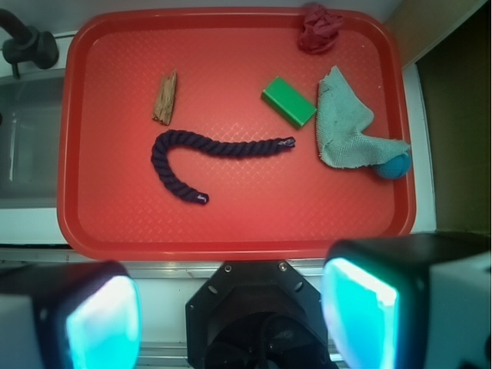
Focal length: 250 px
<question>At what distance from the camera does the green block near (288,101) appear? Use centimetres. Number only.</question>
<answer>28.6</answer>
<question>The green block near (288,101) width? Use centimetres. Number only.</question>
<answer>3.2</answer>
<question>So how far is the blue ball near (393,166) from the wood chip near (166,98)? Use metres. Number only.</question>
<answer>0.256</answer>
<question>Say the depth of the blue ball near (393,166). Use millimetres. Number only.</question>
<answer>258</answer>
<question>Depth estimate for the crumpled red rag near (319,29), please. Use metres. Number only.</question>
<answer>0.276</answer>
